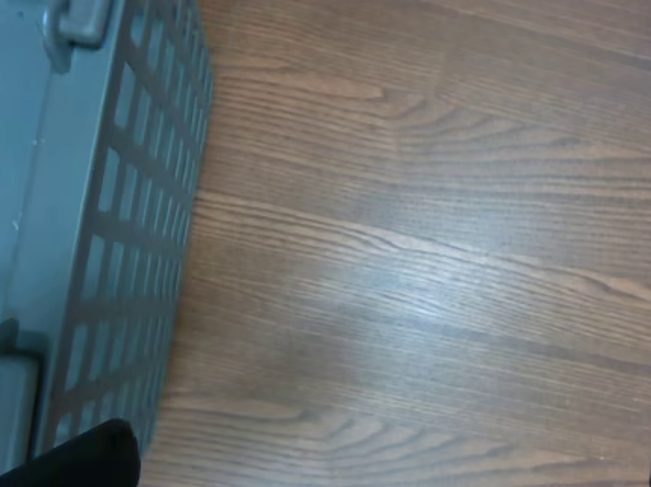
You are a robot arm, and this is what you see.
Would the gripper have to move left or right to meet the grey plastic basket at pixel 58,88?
left
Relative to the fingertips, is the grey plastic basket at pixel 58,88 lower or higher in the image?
higher
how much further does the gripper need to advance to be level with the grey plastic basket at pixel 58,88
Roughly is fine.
4in
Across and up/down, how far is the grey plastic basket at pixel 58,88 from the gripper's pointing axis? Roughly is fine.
left: 4in, then up: 2in
